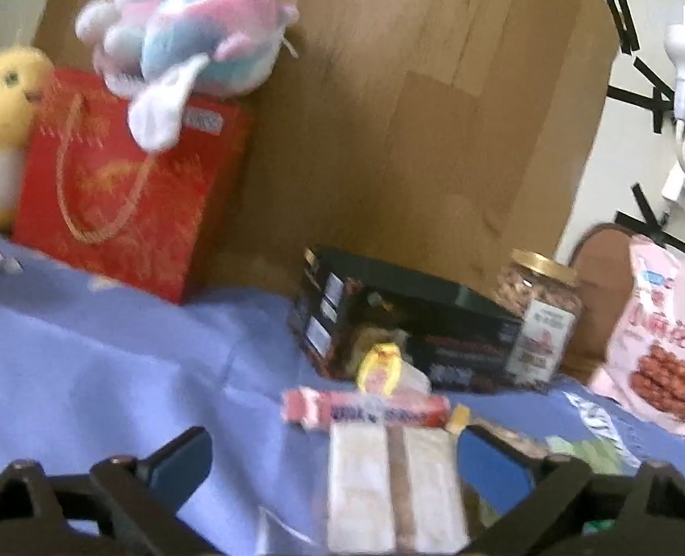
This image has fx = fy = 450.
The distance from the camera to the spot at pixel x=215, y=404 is 26.2 cm.
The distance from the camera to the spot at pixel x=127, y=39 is 33.5 cm.
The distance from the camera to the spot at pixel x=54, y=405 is 20.4 cm.
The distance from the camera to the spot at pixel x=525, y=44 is 46.1 cm.
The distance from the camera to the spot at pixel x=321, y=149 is 49.9 cm.
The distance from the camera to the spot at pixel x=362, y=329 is 35.2 cm.
